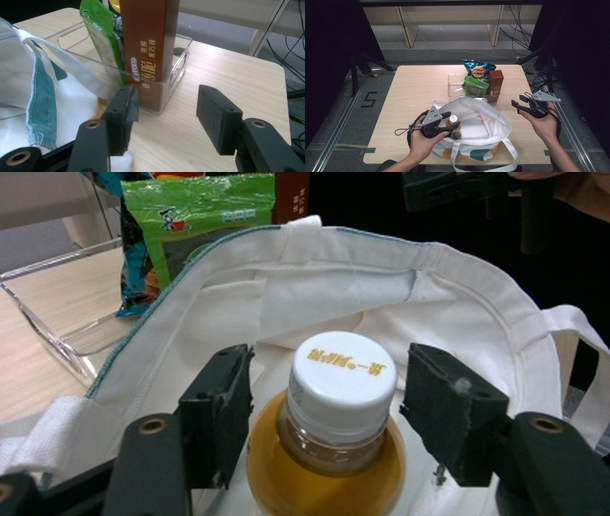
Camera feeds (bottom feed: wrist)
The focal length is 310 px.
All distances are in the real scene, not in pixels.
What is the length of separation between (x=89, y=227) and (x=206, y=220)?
1.70m

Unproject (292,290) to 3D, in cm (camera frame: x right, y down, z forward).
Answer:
(-0.9, -4.1, 23.8)

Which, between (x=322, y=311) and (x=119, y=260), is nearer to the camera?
(x=322, y=311)

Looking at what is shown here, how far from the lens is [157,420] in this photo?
0.225 feet

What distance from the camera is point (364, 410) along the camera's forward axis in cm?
7.2

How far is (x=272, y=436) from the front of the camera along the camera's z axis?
9.1cm

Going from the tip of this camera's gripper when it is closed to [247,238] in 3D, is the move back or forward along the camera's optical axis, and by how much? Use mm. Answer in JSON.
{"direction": "forward", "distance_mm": 67}

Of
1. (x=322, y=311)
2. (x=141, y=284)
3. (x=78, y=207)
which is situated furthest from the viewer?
(x=78, y=207)

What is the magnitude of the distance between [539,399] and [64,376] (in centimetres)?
38.0

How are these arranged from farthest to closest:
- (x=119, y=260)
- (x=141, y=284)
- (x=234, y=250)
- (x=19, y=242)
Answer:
(x=19, y=242) → (x=119, y=260) → (x=141, y=284) → (x=234, y=250)

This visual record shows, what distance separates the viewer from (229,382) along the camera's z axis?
8.3cm

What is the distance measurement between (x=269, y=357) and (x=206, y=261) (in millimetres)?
157

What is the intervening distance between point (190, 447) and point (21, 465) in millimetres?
56

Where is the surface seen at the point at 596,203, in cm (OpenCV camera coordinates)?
(25.0, -12.2, 26.8)

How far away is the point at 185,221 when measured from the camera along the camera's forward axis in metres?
0.24

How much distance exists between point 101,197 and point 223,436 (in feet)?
5.62

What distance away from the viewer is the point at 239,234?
171 millimetres

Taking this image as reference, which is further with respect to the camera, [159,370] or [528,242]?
[528,242]

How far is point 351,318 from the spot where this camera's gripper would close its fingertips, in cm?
18.4

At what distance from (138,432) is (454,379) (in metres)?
0.08

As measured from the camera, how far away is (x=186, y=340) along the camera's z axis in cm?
21.6

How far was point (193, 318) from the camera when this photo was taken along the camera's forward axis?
0.21m

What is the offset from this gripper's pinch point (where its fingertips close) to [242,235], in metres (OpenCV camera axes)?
(-0.044, -0.068, 0.061)

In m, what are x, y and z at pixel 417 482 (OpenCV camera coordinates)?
(0.083, 0.102, 0.230)

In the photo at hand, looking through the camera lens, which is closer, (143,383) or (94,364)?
(143,383)

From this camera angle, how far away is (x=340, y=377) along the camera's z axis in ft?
0.25

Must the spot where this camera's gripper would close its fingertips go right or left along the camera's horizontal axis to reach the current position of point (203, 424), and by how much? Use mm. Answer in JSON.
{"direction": "left", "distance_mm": 33}
